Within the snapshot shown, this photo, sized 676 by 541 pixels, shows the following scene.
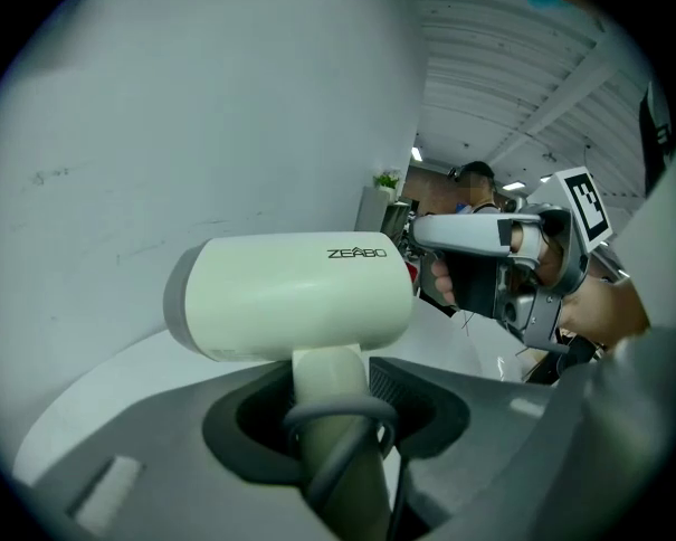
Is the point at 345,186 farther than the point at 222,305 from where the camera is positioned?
Yes

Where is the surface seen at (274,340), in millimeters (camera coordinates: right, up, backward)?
(-34, -38, -83)

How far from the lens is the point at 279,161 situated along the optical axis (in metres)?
0.336

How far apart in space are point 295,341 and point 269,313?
2.1cm

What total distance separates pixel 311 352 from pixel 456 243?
120 mm

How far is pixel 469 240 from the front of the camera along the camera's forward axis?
4.01 inches

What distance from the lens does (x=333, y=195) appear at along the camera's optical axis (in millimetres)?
570

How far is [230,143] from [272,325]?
13.18 inches

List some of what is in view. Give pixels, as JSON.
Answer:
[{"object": "grey cord", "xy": [338, 464]}]

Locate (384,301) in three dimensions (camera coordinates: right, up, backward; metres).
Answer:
(0.026, -0.017, -0.090)

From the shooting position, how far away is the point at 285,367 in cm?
8.8

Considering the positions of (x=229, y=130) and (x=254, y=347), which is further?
(x=229, y=130)

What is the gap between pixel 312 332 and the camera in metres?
0.085

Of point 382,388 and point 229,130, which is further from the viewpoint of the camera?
point 229,130

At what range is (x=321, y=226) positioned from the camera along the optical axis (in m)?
0.582

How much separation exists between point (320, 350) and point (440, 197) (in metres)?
5.013

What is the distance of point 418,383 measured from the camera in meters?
0.065

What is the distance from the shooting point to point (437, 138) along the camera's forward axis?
256.6cm
